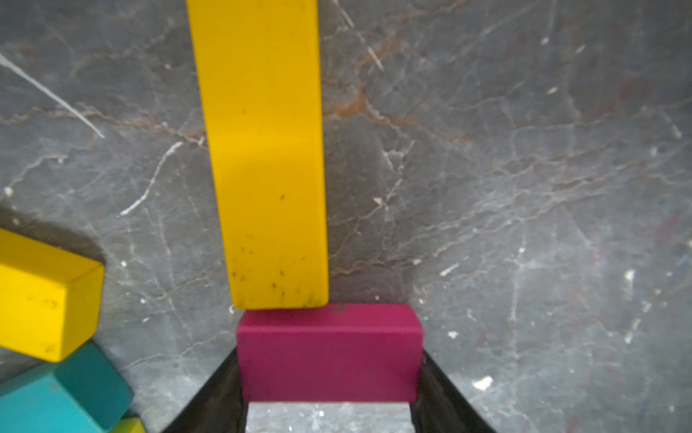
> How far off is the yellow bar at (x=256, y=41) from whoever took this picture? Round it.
The yellow bar at (x=256, y=41) sits about 0.06 m away.
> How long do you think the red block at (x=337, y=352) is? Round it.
My estimate is 0.06 m.
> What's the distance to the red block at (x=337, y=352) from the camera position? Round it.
Its depth is about 0.08 m.
